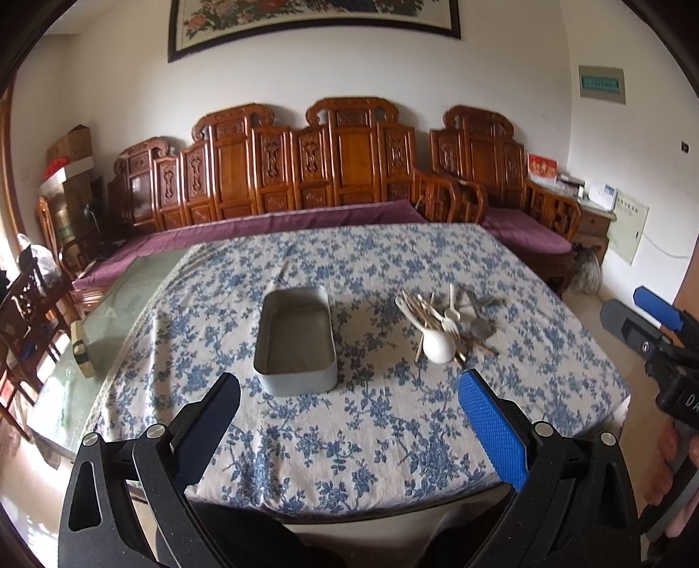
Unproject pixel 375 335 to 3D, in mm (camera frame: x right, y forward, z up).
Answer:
(46, 478, -92)

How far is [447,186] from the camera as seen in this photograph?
1.008 metres

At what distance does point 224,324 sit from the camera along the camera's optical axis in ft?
1.669

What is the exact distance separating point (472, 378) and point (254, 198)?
154.8 centimetres

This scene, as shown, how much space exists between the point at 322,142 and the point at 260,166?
37.1 centimetres

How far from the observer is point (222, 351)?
1.465ft

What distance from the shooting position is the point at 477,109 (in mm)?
1285

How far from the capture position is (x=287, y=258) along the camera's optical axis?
0.731 metres

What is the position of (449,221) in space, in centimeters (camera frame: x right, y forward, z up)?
(40.5, 102.8, 25.8)

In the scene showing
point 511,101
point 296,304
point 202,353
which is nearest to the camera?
point 202,353

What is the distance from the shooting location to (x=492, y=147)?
1386 millimetres

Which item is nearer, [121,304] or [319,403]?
[319,403]

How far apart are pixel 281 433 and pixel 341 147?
1.428 m

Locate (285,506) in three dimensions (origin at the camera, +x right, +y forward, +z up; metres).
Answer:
(-0.077, 0.231, -0.262)

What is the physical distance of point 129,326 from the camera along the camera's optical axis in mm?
504

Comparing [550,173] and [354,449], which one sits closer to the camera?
[354,449]

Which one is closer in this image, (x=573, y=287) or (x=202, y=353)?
(x=202, y=353)

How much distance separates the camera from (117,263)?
1072mm

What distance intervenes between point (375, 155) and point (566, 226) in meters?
1.176

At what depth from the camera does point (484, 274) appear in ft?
2.088

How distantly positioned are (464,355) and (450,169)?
136.5cm

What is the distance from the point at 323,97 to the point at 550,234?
1.449 metres

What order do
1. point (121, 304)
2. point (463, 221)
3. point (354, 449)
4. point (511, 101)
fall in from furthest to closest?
point (511, 101), point (463, 221), point (121, 304), point (354, 449)
